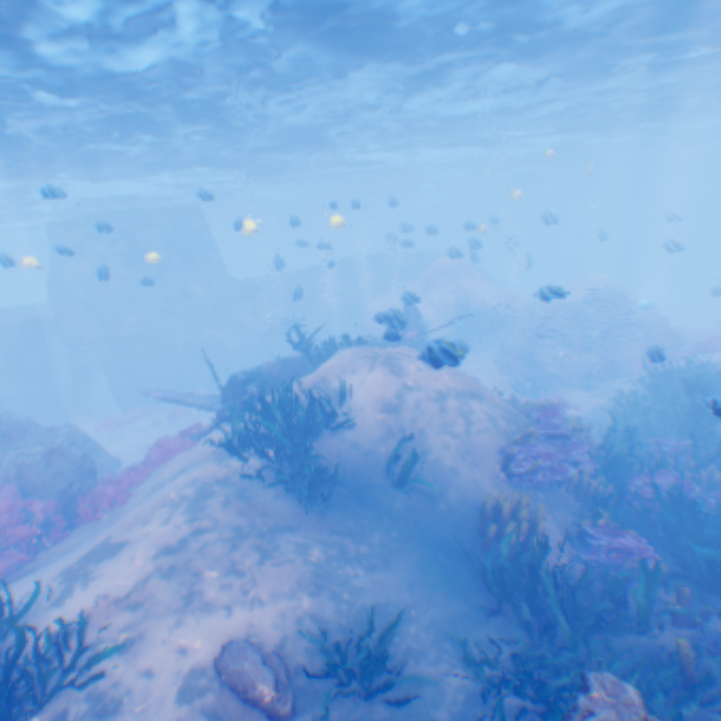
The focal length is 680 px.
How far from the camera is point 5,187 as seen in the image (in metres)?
35.3

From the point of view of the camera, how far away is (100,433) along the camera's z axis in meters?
28.8

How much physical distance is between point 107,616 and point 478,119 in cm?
3155

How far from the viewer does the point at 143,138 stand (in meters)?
28.8

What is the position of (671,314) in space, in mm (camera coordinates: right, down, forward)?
(21739, -3544, 50646)

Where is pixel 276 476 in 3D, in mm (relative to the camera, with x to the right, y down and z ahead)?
(-1557, 2009, 12275)

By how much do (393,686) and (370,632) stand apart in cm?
84

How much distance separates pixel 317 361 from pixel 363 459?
6.23 m

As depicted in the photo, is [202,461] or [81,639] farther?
[202,461]

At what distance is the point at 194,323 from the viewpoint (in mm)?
37185

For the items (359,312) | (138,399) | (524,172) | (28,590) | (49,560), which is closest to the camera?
(28,590)

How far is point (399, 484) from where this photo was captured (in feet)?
40.7

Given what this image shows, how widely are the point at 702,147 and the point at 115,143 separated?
167 ft

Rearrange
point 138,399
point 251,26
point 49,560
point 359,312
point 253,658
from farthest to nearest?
point 359,312 > point 138,399 > point 251,26 > point 49,560 > point 253,658

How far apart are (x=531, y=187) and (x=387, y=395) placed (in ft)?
217

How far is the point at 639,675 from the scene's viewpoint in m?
9.40

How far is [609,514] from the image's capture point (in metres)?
13.0

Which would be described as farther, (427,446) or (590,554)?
(427,446)

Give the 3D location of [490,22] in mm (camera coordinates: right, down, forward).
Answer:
(3954, -10497, 20537)

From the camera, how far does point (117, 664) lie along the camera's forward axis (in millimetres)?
8911

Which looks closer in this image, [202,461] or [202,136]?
[202,461]

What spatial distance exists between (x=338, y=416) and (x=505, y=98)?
22.8 m

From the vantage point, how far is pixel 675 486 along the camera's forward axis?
518 inches
